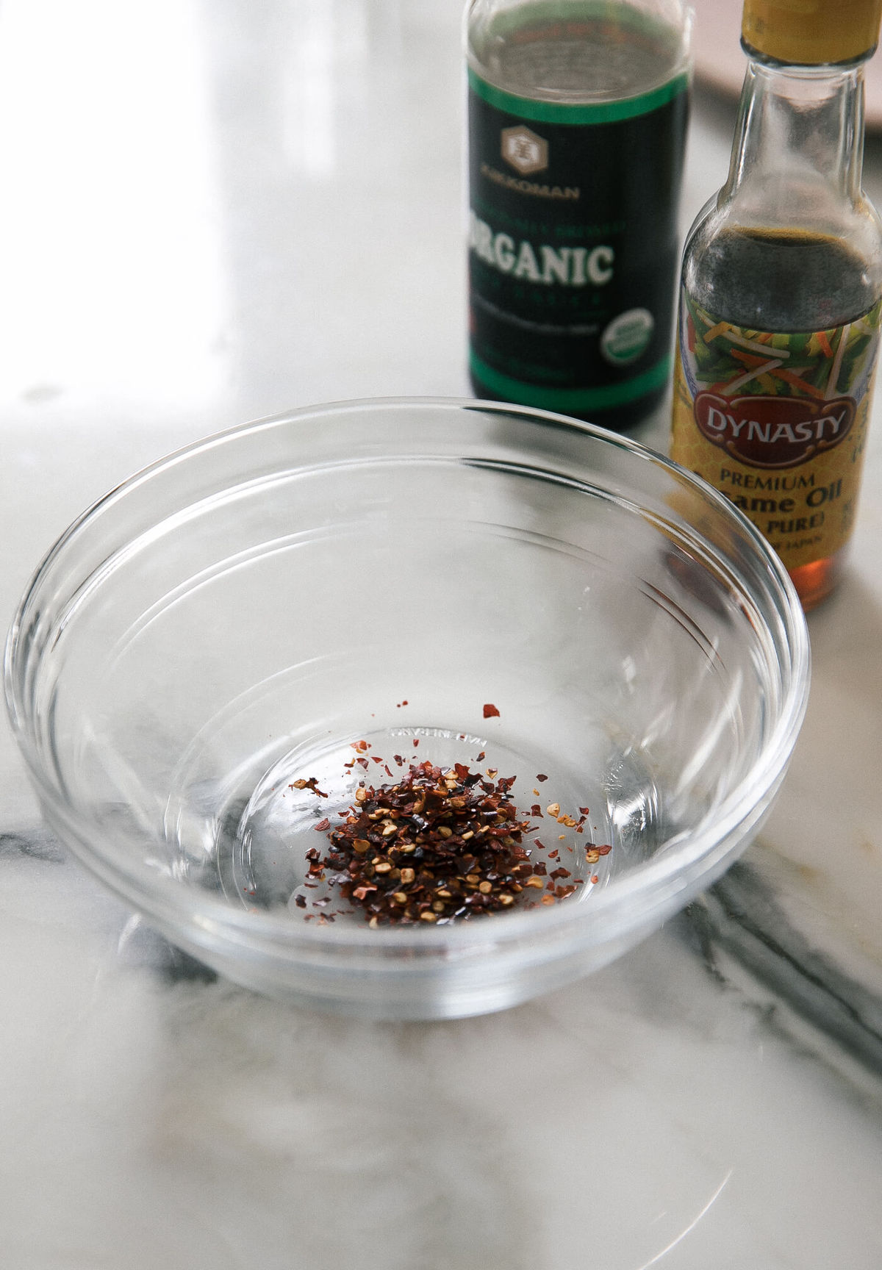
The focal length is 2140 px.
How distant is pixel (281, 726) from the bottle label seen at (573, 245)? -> About 14.7 centimeters.
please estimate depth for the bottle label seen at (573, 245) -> That's 56.3 centimeters.
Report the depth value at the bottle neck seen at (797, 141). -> 50.3 centimeters from the camera.
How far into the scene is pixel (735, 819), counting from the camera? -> Approximately 44.3 centimeters.
